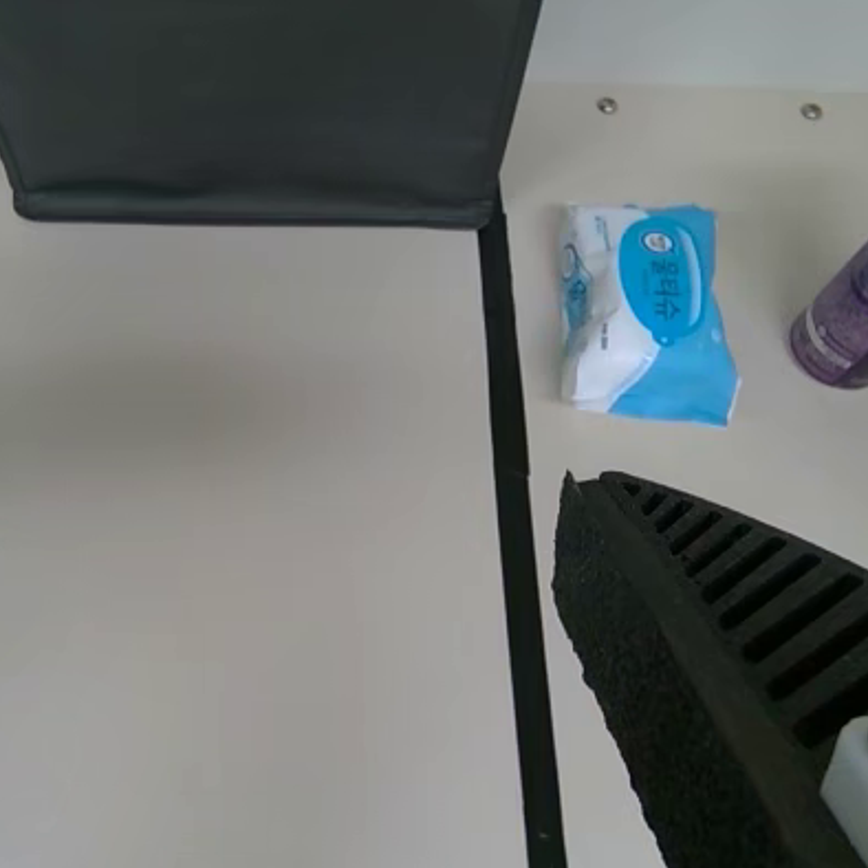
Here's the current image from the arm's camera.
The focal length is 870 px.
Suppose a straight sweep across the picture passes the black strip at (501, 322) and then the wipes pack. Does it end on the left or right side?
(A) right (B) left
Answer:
(A) right
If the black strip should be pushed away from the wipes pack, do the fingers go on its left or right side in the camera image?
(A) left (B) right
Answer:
(B) right
